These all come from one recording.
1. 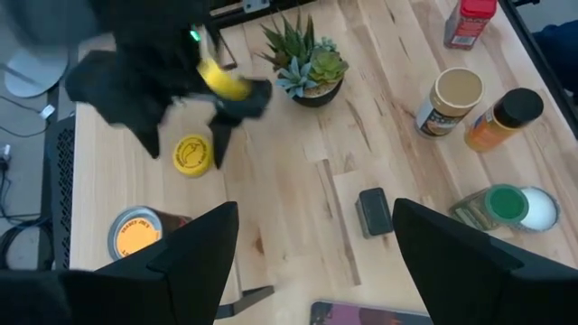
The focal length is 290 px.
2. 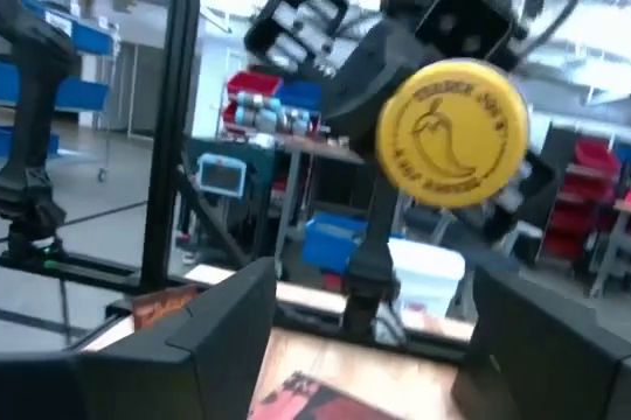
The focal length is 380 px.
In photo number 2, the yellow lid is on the right.
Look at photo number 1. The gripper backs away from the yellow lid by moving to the right.
